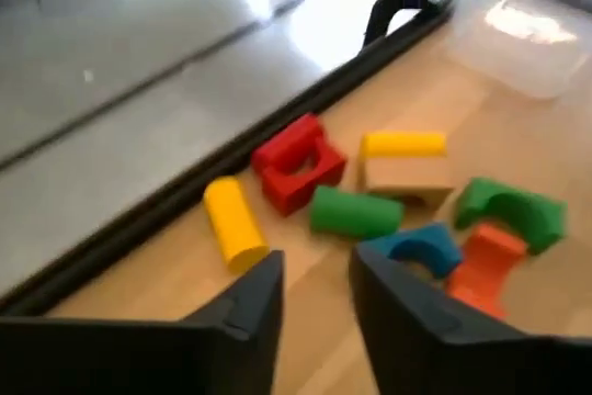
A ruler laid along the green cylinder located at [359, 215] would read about 6.0 cm.
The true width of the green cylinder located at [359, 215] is 3.0 cm.
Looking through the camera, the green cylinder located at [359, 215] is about 24.2 cm away.
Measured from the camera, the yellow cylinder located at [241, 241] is 23.3 cm away.
